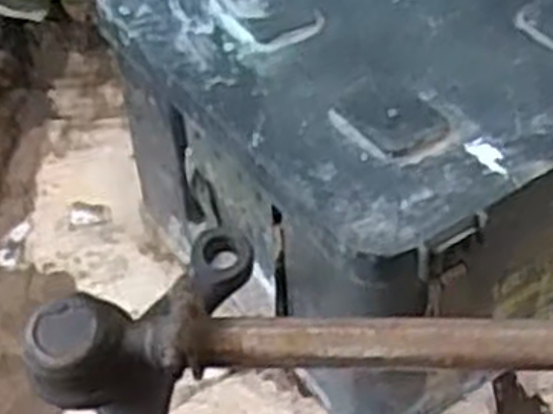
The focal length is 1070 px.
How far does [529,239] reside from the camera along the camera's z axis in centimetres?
73.3

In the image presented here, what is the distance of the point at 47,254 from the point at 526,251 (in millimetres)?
416

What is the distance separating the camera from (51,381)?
44.2 cm

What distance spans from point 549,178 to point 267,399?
28.8 centimetres

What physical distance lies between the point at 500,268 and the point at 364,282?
0.386ft

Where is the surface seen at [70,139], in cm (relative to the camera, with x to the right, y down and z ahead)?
(-18.8, -6.1, 102.2)

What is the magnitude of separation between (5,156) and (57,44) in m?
0.15

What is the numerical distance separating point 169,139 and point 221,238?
0.33 meters

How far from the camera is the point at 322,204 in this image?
66.9cm

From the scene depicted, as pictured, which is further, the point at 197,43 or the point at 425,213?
the point at 197,43

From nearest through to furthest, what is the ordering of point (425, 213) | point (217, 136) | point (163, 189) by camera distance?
point (425, 213) → point (217, 136) → point (163, 189)

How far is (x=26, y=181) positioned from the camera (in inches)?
38.93

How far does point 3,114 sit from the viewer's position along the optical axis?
1029 millimetres

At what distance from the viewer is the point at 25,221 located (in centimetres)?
95.8

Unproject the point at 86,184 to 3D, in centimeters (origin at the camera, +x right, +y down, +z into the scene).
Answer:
(-16.9, -1.9, 98.5)

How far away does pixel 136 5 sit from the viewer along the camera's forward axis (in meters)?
0.80

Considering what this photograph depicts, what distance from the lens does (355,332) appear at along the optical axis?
443mm

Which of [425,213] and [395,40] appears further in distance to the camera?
[395,40]

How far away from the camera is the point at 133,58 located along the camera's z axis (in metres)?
0.79

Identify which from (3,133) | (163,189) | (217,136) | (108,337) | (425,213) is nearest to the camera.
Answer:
(108,337)

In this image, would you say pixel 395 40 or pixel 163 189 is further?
pixel 163 189

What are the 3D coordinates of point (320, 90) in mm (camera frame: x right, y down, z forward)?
(31, -80, 748)

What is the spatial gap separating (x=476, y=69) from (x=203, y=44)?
0.637ft
